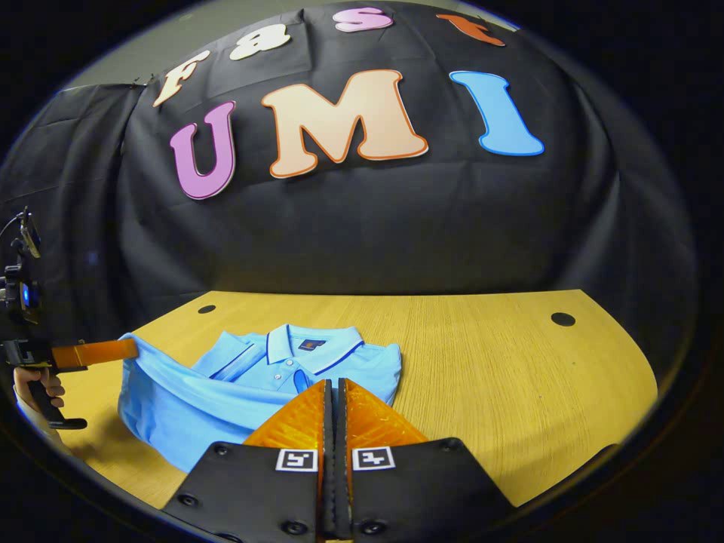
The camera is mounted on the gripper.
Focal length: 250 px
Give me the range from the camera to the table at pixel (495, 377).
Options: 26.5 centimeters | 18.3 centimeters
26.5 centimeters
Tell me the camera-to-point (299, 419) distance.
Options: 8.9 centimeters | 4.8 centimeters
8.9 centimeters
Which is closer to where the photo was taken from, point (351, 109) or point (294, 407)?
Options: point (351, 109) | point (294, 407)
point (294, 407)
